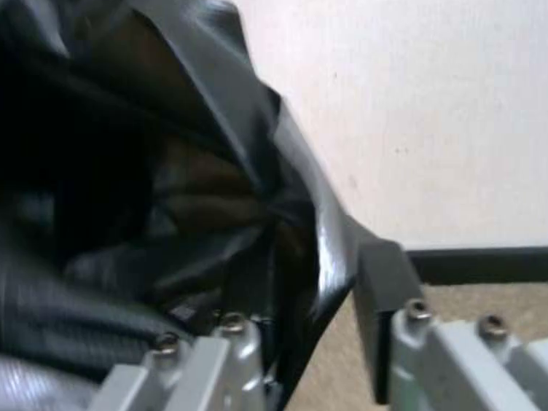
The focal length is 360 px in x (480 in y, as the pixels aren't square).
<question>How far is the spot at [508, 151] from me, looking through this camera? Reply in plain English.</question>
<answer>From the viewpoint of this photo, the spot at [508, 151] is 19.6 inches away.</answer>
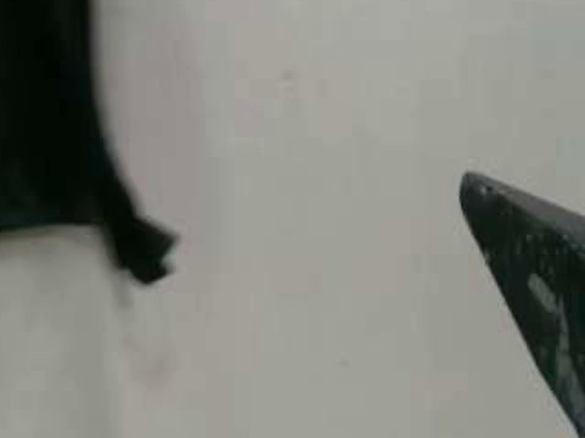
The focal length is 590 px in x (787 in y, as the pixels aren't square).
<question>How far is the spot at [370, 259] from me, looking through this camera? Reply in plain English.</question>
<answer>From the viewpoint of this photo, the spot at [370, 259] is 18.9 inches away.</answer>
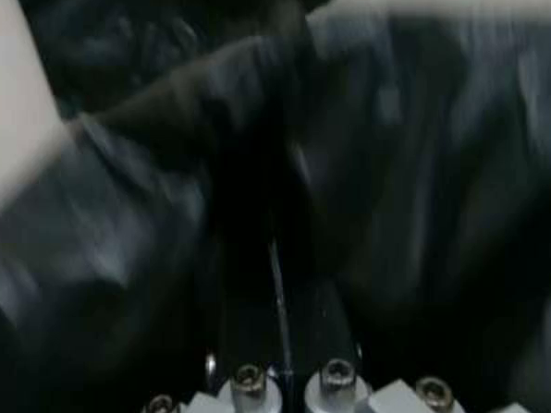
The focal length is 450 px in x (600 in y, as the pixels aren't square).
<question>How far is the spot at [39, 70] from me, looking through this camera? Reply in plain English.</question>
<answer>From the viewpoint of this photo, the spot at [39, 70] is 15.9 inches away.</answer>
